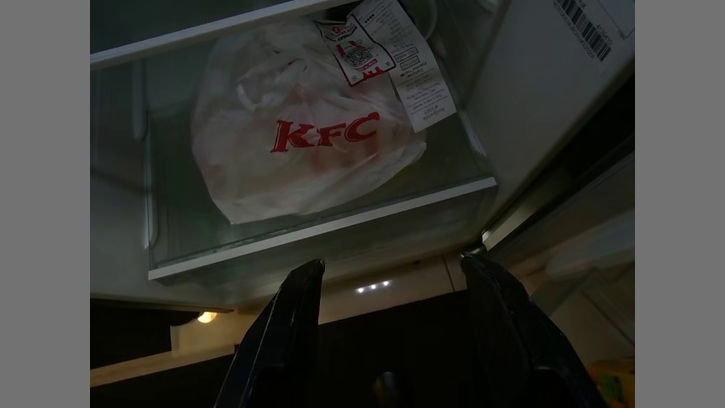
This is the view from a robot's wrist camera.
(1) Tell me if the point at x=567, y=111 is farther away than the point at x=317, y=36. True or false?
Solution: false
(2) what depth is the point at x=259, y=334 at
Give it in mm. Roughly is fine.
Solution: Roughly 75 millimetres from the viewpoint.
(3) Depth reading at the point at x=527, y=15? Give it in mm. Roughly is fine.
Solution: Around 246 millimetres.
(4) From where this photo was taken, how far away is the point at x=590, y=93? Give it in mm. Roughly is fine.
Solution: Somewhere near 209 millimetres.
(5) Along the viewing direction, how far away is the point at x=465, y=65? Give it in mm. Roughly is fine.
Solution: The point at x=465, y=65 sits about 375 millimetres away.
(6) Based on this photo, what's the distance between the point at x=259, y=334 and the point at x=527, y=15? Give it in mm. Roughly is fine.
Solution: Estimated: 279 millimetres.
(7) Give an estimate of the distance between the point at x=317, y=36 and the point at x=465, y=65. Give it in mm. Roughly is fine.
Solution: Looks like 164 millimetres.
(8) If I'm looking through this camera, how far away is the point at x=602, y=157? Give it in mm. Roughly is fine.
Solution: 225 millimetres, roughly.
